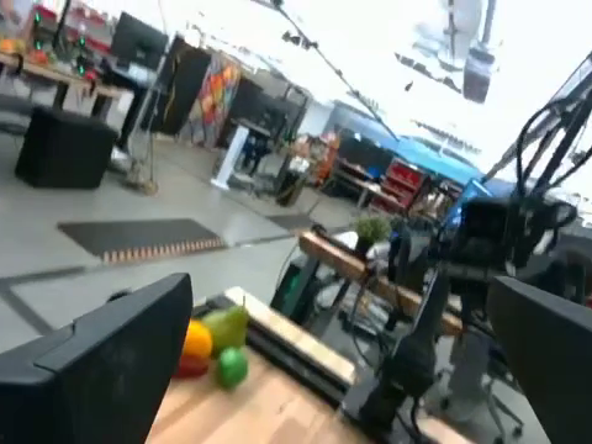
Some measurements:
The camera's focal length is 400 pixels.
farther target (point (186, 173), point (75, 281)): point (186, 173)
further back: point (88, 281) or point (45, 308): point (88, 281)
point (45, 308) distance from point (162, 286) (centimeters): 219
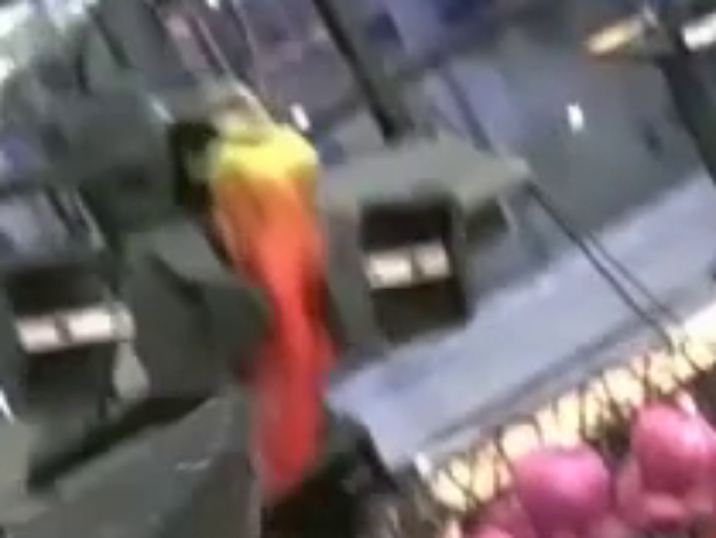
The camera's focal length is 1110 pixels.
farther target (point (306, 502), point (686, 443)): point (306, 502)
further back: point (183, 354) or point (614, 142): point (614, 142)
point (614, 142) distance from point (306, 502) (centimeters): 330
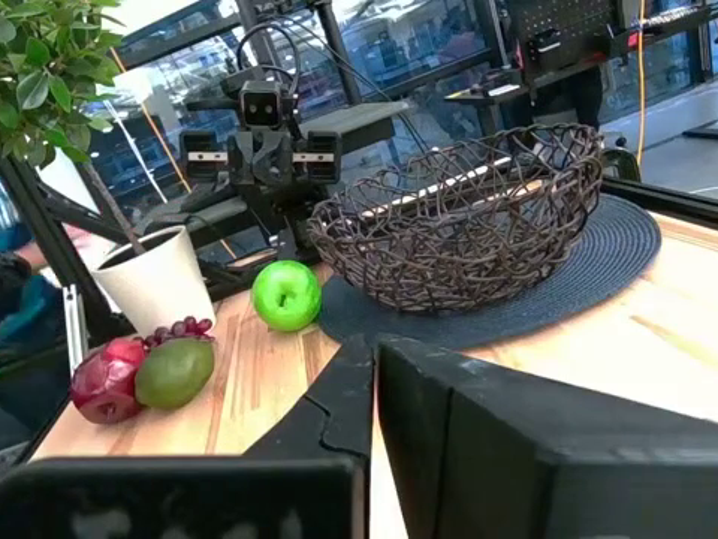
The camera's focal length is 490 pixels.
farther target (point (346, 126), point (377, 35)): point (377, 35)
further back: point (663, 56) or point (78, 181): point (663, 56)
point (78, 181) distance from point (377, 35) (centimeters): 325
